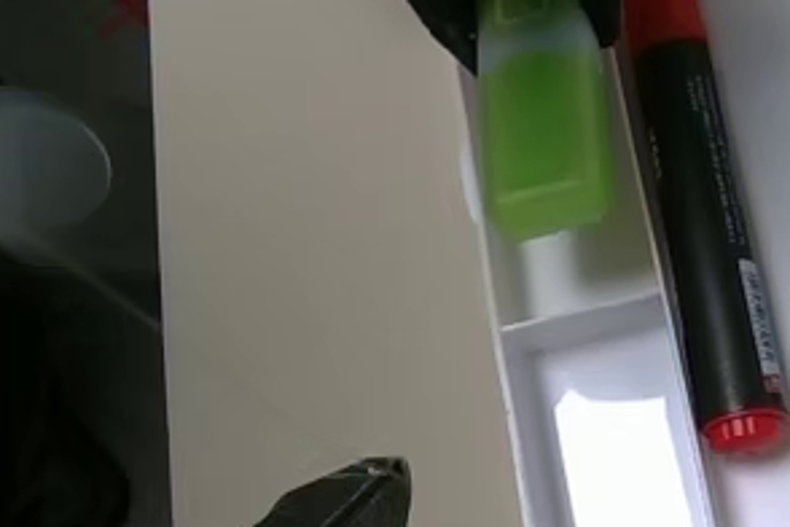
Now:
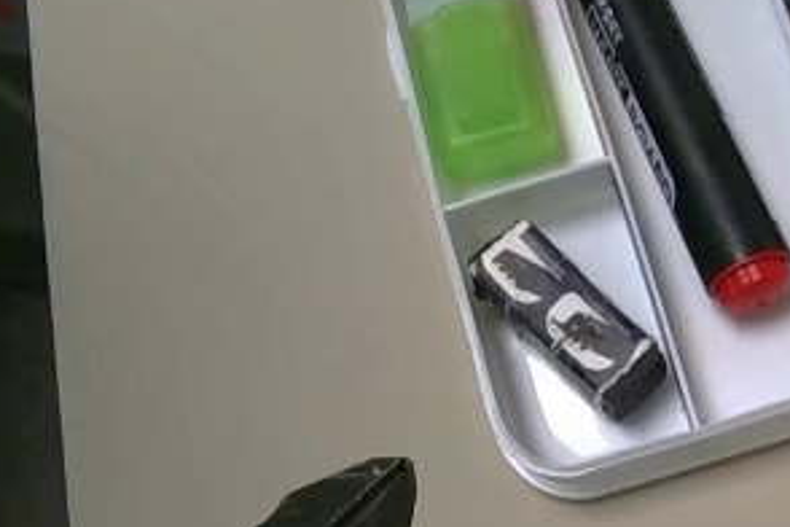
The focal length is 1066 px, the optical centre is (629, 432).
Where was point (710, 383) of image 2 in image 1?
[743, 514]
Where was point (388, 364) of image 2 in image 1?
[447, 473]
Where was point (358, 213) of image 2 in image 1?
[429, 325]
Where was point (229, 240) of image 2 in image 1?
[313, 345]
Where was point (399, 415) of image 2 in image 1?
[454, 522]
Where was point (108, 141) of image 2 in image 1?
[213, 244]
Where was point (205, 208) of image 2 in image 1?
[293, 312]
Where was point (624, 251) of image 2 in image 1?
[673, 378]
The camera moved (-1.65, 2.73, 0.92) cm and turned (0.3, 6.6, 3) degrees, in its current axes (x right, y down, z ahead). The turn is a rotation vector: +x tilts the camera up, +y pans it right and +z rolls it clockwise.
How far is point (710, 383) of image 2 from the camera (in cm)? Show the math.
Match in image 1: (743, 514)
Lens distortion: small
With the camera's turn undone = (743, 514) rotated by (-0.3, -6.6, -3) degrees = (624, 516)
Shift in y = 516 - 383 = 133 px
Pixels from centre = 516 - 432 = 84 px
Depth = (focal length · move down - pixels from centre · move ahead) / shift = (1066 · 2.73 - 84 · 0.92) / 133 = (2910.18 - 77.28) / 133 = 2832.9 / 133 = 21.3 cm
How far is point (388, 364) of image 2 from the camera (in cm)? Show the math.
Match in image 1: (447, 473)
Lens distortion: small
With the camera's turn undone = (447, 473) rotated by (-0.3, -6.6, -3) degrees = (320, 493)
Shift in y = 493 - 364 = 129 px
Pixels from centre = 493 - 432 = 61 px
Depth = (focal length · move down - pixels from centre · move ahead) / shift = (1066 · 2.73 - 61 · 0.92) / 129 = (2910.18 - 56.12) / 129 = 2854.06 / 129 = 22.1 cm
